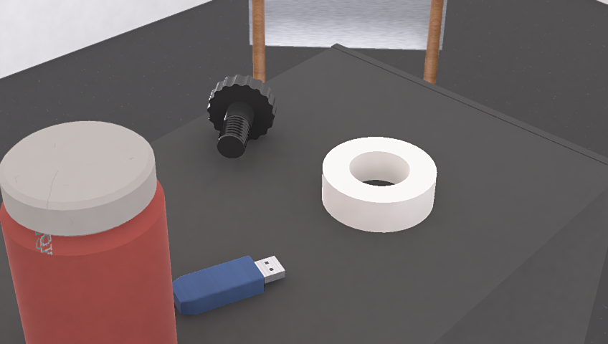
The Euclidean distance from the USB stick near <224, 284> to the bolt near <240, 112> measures 0.124 metres.
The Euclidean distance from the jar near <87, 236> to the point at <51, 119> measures 2.820 metres.
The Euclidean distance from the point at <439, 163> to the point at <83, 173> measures 0.257 metres.
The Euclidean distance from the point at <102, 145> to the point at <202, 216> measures 0.154 metres.
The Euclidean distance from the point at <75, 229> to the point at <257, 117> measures 0.231 metres.
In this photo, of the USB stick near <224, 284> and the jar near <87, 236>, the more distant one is the USB stick.
